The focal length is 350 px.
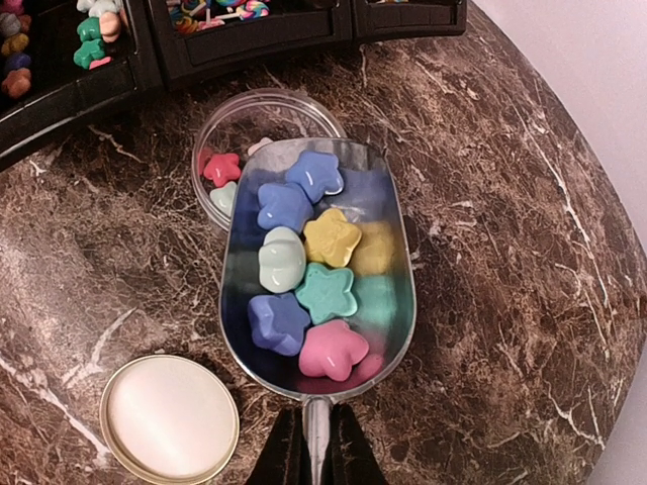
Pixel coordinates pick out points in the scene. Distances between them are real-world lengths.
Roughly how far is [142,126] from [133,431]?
0.660 feet

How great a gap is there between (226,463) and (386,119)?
0.904 ft

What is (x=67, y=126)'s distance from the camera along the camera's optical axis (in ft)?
0.469

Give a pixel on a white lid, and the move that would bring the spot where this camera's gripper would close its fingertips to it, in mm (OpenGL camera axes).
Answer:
(170, 418), offset (-87, -54, -85)

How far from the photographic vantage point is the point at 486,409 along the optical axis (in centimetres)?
24.0

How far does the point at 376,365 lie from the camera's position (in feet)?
0.313

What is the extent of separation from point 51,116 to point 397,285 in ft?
0.596

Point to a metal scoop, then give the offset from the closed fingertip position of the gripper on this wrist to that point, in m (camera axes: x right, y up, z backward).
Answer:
(389, 197), offset (0.027, 0.068, -0.029)

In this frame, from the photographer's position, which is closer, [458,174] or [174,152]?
[174,152]

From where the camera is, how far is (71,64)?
0.587 feet

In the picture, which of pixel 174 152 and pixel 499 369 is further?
pixel 499 369

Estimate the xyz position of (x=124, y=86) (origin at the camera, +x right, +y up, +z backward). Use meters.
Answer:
(-0.098, 0.081, -0.149)

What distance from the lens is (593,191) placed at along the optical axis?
346 millimetres

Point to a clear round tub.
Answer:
(254,113)

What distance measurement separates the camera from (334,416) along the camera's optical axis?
0.273 ft

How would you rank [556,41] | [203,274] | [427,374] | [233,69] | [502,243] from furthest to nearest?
1. [556,41]
2. [502,243]
3. [427,374]
4. [203,274]
5. [233,69]

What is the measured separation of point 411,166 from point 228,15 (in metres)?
0.183

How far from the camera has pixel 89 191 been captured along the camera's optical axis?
194 mm

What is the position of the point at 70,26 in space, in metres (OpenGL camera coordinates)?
(-0.187, 0.166, -0.184)

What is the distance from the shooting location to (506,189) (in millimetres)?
291
